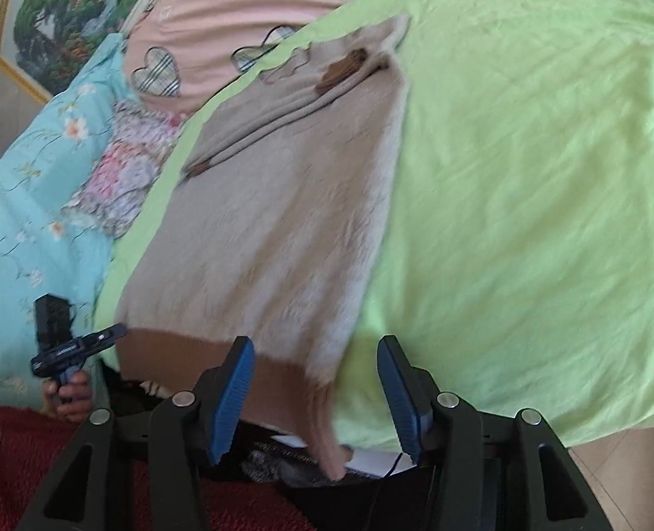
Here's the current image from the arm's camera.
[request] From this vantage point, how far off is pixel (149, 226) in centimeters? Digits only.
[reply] 53.8
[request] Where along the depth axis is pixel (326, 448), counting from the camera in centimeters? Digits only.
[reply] 12.0
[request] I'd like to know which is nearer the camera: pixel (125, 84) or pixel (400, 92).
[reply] pixel (400, 92)
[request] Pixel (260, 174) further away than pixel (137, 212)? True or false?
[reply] False
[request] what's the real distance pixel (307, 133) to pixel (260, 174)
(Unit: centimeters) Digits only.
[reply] 6.8
